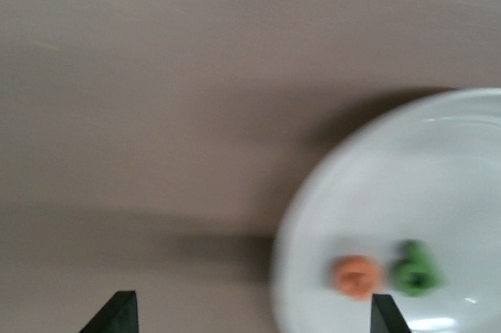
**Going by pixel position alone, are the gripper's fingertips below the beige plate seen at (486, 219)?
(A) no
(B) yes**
(B) yes

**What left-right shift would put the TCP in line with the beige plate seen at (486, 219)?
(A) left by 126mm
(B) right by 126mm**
(B) right by 126mm

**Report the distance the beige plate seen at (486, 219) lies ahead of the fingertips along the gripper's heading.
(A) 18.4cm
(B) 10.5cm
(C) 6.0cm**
(C) 6.0cm

